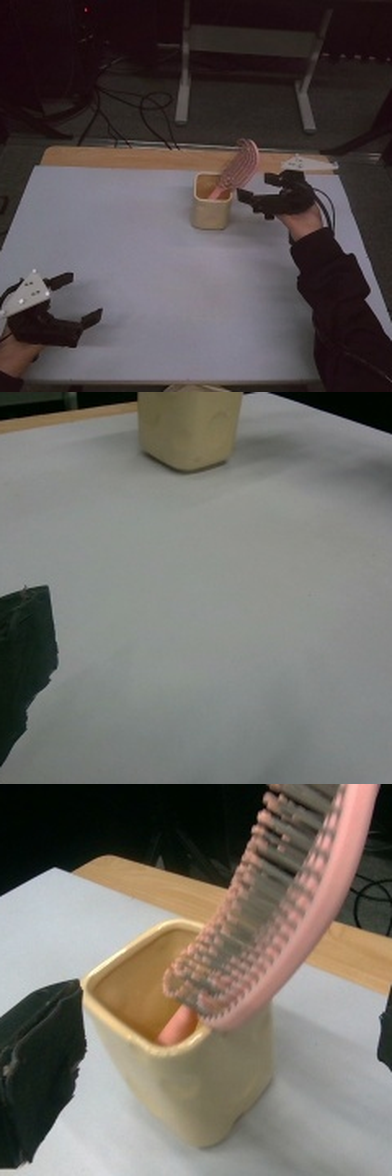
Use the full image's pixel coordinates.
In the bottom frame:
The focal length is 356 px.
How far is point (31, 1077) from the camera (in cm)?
6.7
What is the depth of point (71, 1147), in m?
0.238
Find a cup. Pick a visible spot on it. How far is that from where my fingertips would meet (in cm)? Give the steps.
Where the fingertips would meet: pixel (223, 1000), depth ≈ 11.2 cm
Cup: pixel (185, 1054), depth ≈ 14.9 cm
Ahead = object depth - fingertip depth = 14.9 - 11.2 = 3.7 cm
Right of the fingertips ≈ -1.3 cm
Down from the fingertips ≈ 2.5 cm
Total distance = √(ahead² + right² + down²) = √(3.7² + (-1.3)² + 2.5²) = 4.7 cm
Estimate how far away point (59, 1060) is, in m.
0.077
